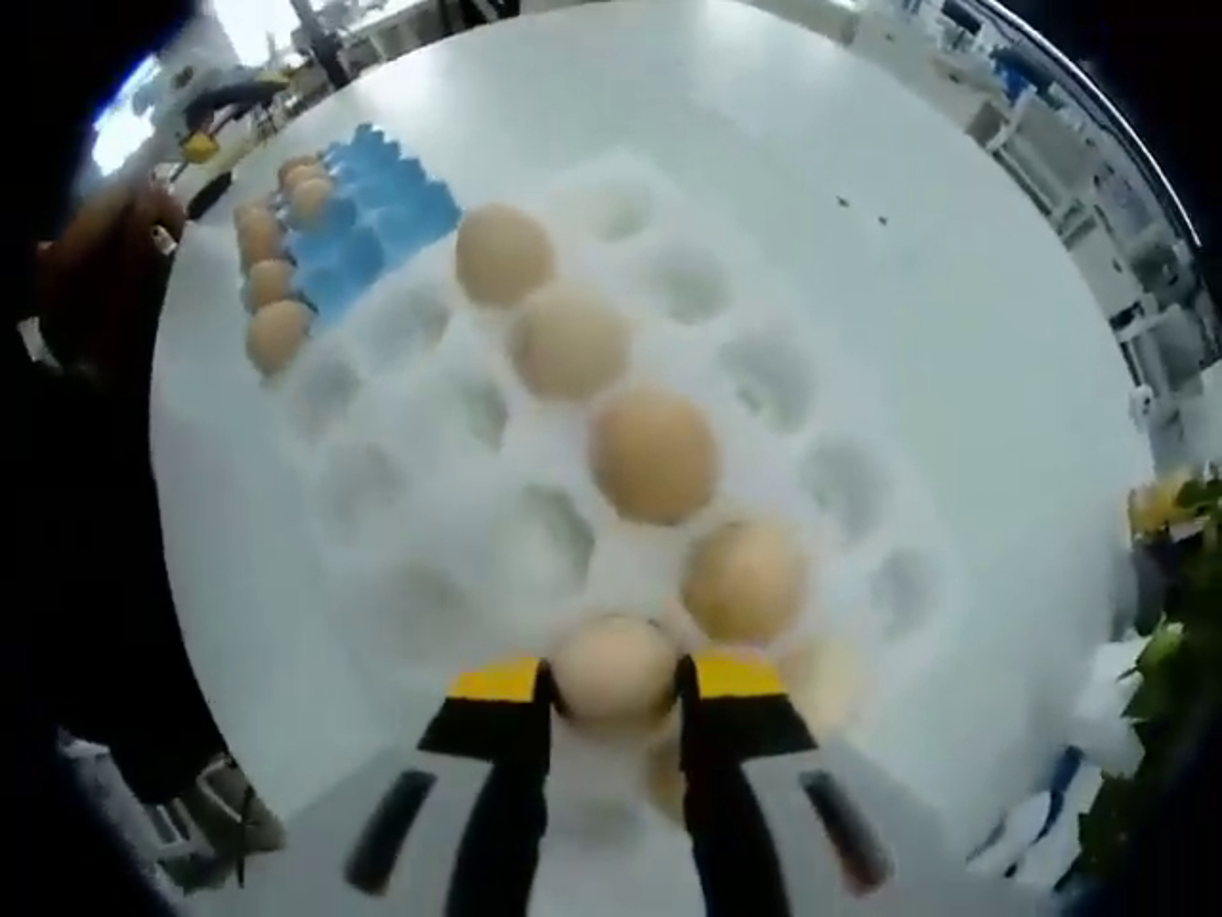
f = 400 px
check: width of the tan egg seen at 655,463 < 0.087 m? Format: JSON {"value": true}
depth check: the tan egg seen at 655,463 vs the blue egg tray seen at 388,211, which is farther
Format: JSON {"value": "blue egg tray"}
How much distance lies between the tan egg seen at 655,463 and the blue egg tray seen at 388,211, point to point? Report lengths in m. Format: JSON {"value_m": 0.203}
